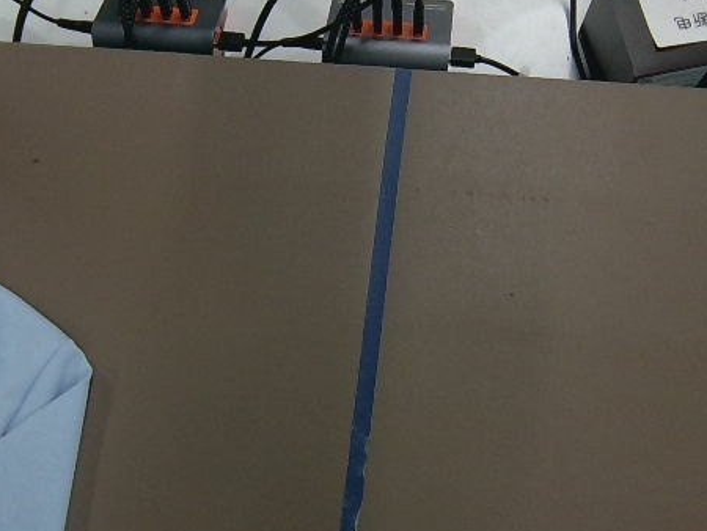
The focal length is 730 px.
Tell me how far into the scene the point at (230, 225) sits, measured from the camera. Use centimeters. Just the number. 42.7
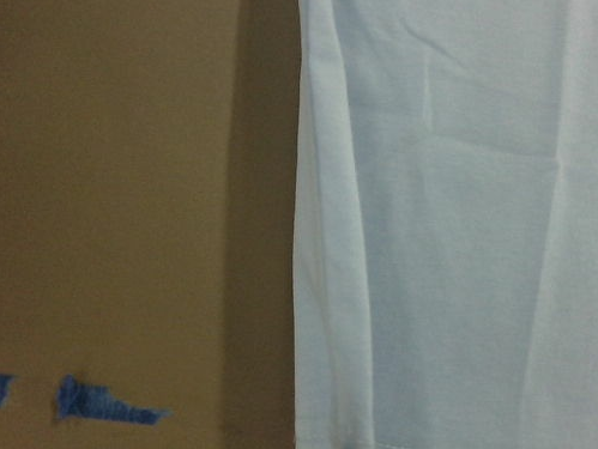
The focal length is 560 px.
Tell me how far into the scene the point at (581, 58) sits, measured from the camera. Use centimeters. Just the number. 23.3
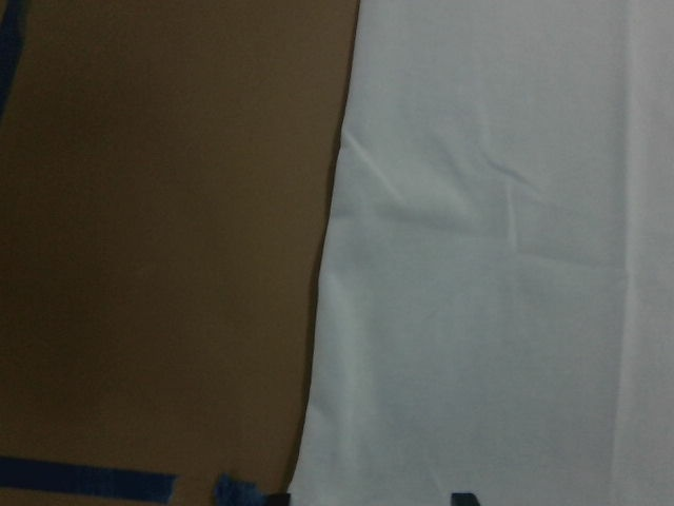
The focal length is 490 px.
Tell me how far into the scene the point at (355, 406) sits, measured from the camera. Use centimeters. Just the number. 19.4
